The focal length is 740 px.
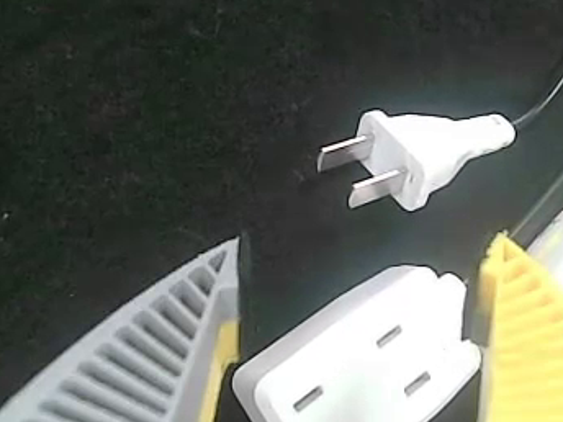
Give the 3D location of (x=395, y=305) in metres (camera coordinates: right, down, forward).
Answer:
(0.023, 0.019, 0.153)

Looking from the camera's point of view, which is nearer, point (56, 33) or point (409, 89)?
point (56, 33)

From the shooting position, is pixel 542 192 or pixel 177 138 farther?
pixel 542 192

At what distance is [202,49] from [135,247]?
4.4 centimetres

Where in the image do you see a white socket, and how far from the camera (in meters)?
(357, 404), 0.148 meters

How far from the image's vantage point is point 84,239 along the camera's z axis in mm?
153

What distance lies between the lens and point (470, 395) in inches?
7.02

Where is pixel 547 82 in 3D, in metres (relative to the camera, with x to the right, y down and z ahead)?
(0.067, -0.032, 0.183)

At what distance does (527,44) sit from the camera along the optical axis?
0.18 m

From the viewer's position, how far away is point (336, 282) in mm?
168

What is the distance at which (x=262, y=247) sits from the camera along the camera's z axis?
0.535 feet

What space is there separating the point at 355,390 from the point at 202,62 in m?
0.07

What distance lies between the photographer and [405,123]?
6.38 inches

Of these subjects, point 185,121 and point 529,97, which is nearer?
point 185,121

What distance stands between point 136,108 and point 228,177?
0.02 metres

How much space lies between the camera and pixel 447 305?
159mm

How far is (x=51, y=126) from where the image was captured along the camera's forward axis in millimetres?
152

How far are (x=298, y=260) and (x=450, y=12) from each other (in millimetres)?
71

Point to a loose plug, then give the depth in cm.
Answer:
(411, 148), 15.7 cm
